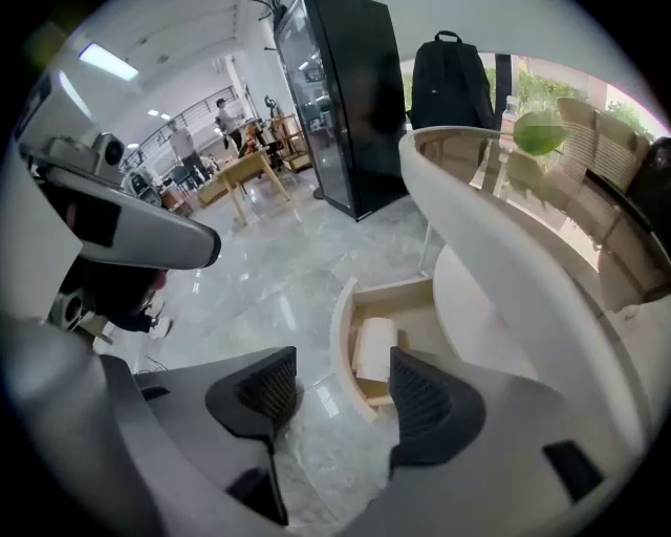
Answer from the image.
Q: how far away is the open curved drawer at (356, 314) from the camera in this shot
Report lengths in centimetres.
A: That's 40.0 cm.
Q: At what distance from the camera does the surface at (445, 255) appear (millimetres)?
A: Looks like 354 mm.
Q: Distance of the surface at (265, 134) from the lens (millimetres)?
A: The camera is 2070 mm from the surface at (265, 134).
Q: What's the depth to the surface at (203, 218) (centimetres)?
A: Approximately 203.2 cm.
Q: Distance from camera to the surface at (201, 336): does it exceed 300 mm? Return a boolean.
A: true
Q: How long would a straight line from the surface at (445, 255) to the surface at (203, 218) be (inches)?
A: About 119.1 in.
